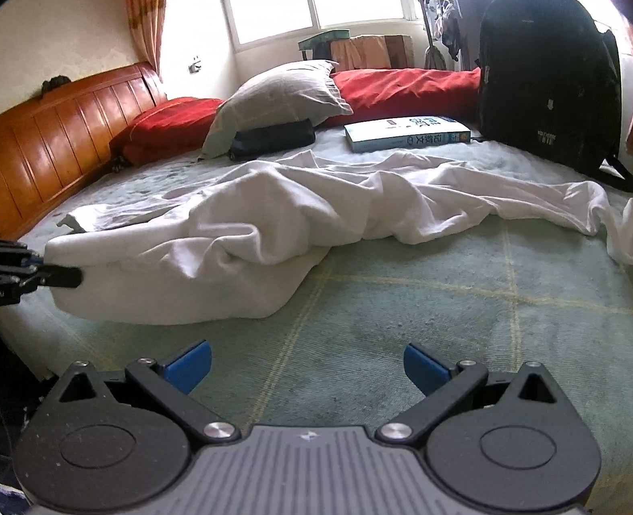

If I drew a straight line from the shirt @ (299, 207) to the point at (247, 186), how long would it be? Best guess: 4.8 centimeters.
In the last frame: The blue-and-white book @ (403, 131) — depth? Its depth is about 57.1 centimeters.
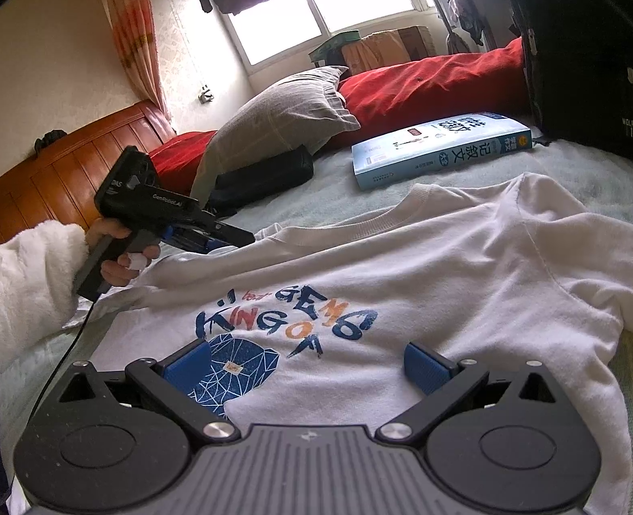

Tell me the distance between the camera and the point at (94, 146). About 109.5 centimeters from the camera.
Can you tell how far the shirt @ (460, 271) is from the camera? That's 16.5 centimeters.
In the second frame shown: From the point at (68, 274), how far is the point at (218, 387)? About 26.7 centimeters.
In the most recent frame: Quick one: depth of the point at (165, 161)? 97.1 centimeters from the camera.
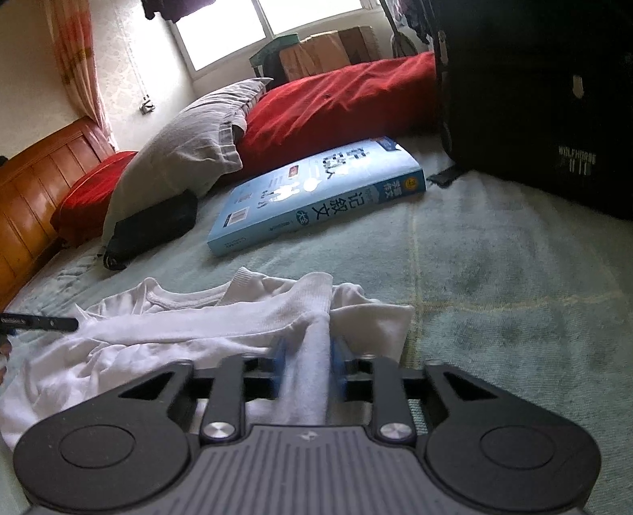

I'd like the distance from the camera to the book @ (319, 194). Somewhere near 32.6 centimeters.
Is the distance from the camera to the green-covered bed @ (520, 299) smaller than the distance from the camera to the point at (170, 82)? Yes.
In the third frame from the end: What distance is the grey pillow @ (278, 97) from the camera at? It's about 73.6 centimeters away.
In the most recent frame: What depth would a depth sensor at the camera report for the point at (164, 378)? About 7.7 centimeters.
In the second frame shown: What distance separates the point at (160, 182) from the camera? Approximately 88.4 centimeters.
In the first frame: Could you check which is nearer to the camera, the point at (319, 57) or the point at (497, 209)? It looks like the point at (497, 209) is nearer.
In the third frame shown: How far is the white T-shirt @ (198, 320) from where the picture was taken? Somewhere near 20.1 centimeters.
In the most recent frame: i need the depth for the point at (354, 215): That's 30.7 centimeters.
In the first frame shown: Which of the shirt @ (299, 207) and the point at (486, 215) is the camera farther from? The more distant is the point at (486, 215).
